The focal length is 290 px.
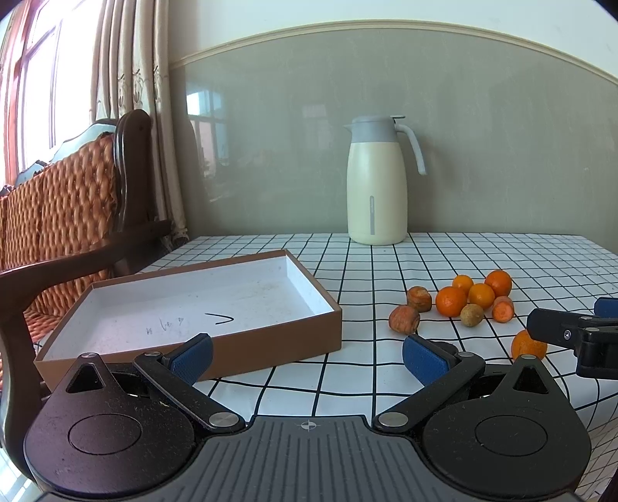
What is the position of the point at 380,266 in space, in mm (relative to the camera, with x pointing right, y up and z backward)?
(124, 1, -489)

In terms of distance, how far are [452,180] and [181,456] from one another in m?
0.75

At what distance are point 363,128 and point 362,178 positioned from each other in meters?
0.11

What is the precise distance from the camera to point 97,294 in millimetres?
366

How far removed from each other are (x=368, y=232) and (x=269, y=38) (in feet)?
1.93

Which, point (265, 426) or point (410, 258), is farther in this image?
point (410, 258)

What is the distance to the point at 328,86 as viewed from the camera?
2.025 ft

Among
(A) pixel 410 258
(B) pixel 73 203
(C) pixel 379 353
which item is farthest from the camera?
(B) pixel 73 203

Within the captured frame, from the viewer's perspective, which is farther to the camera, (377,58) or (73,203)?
(73,203)

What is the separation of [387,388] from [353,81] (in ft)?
2.22

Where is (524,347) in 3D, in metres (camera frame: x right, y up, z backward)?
(0.200, -0.075, -0.205)

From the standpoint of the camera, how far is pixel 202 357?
0.12m

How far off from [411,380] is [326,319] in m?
0.10

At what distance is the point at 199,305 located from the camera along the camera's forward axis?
386mm

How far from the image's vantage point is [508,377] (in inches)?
2.73

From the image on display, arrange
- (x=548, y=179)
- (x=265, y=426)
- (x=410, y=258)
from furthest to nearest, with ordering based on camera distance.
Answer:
(x=548, y=179) > (x=410, y=258) > (x=265, y=426)

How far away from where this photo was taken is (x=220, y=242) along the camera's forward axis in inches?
27.85

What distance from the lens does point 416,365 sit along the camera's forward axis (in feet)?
0.39

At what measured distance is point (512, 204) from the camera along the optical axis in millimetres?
615

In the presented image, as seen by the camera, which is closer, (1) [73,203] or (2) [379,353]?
(2) [379,353]

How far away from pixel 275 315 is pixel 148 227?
513 millimetres

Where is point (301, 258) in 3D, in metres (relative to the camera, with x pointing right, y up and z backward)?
(-0.015, 0.016, -0.551)

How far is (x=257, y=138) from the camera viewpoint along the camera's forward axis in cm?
69.8
